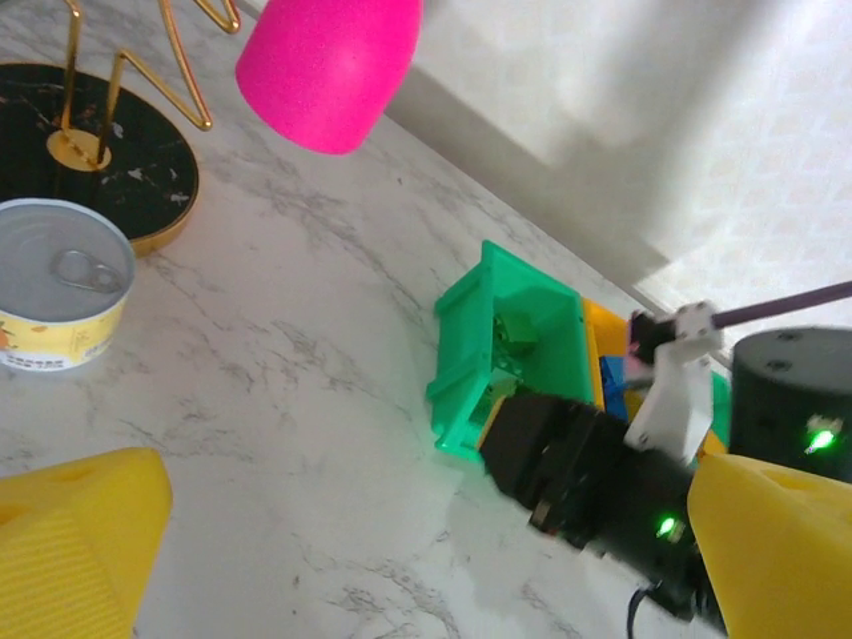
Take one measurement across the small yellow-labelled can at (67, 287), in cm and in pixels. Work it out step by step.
Physical size ~ 9.2 cm
Opposite edges: (67, 203), (67, 368)
Apparent size = 368 - 203 = 165 px
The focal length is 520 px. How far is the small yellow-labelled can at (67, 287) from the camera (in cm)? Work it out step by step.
Distance = focal length * physical size / apparent size = 520 * 9.2 / 165 = 29.0 cm
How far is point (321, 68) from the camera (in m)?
0.264
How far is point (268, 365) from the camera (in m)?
0.372
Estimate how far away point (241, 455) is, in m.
0.332
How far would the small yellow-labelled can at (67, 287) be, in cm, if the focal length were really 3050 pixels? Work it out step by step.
Distance = focal length * physical size / apparent size = 3050 * 9.2 / 165 = 170.1 cm
